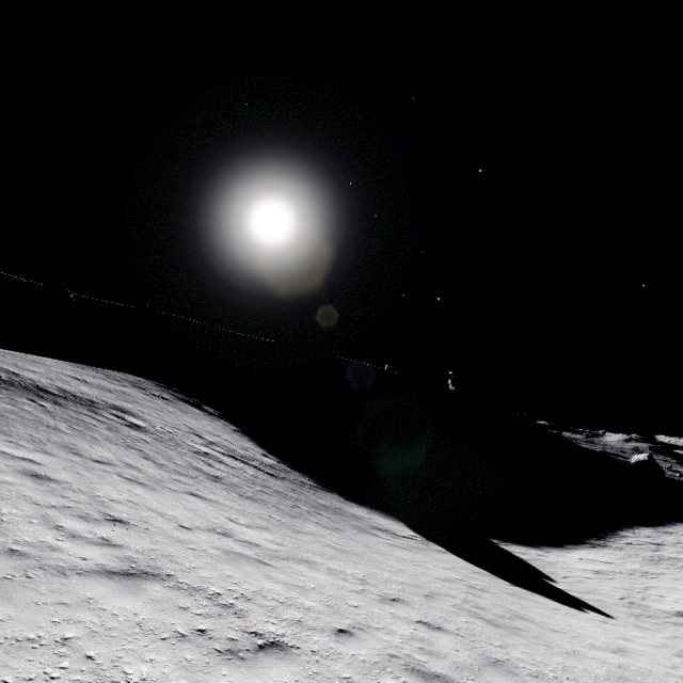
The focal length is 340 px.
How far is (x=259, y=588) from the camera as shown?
18.3 feet

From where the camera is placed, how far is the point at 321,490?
19.4 metres

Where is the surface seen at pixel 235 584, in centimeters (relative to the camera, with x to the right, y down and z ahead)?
(-169, 387, 545)

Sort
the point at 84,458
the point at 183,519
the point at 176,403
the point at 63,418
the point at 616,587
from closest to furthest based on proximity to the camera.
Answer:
1. the point at 183,519
2. the point at 84,458
3. the point at 63,418
4. the point at 616,587
5. the point at 176,403

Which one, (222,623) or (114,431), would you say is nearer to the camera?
(222,623)

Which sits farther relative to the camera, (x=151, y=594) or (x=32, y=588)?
(x=151, y=594)

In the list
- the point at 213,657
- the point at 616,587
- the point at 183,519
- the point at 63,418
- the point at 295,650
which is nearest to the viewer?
the point at 213,657

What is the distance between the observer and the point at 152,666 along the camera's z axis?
10.5ft

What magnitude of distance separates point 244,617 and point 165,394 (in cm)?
2755

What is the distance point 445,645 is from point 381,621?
3.63 feet

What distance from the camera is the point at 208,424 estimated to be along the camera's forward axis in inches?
965

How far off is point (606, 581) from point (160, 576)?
64.4 feet

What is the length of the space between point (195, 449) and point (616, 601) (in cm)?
1864

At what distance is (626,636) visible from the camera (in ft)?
30.9

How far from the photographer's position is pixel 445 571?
1140 centimetres

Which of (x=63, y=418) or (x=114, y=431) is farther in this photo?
(x=114, y=431)

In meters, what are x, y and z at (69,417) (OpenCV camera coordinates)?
(-10.41, 2.93, 13.09)

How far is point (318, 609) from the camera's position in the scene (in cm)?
549

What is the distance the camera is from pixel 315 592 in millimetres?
6160

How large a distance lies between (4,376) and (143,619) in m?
17.7

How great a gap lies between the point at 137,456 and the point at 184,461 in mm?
2199

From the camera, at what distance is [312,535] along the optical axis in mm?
10773

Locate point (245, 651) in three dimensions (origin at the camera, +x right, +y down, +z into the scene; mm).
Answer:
(-1075, 3488, 3842)
